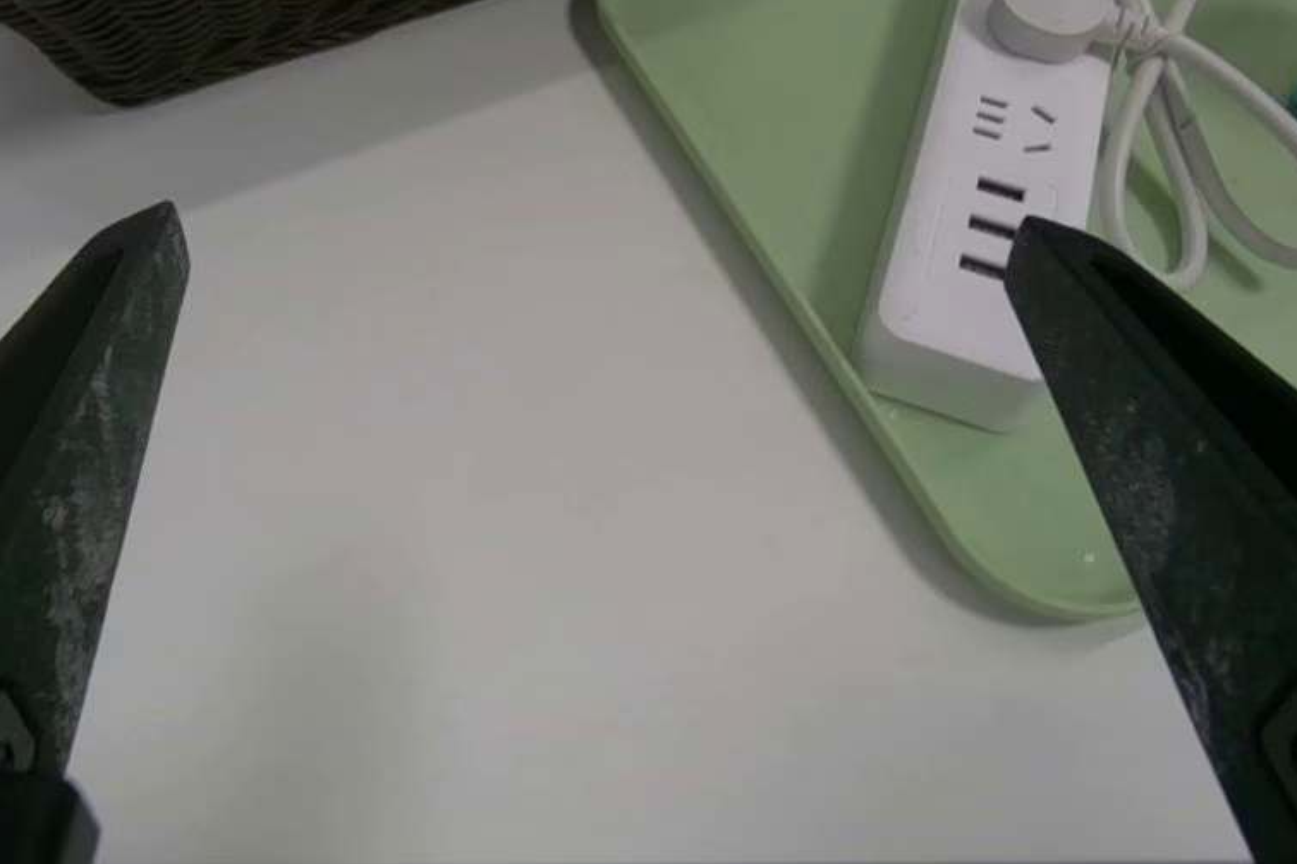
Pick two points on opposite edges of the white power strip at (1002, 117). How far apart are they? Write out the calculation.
True span ≈ 4.9 cm
Edges: (925, 97), (1098, 142)
Span in pixels = √((1098 − 925)² + (142 − 97)²) = 179 px
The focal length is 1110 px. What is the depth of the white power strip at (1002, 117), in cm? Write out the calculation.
Depth = focal length × true span ÷ span in pixels = 1110 × 4.9 ÷ 179 = 30.4 cm
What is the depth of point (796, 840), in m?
0.25
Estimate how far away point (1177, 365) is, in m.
0.10
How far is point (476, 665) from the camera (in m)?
0.27
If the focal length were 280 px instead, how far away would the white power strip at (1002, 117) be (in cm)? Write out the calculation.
Depth = focal length × true span ÷ span in pixels = 280 × 4.9 ÷ 179 = 7.7 cm
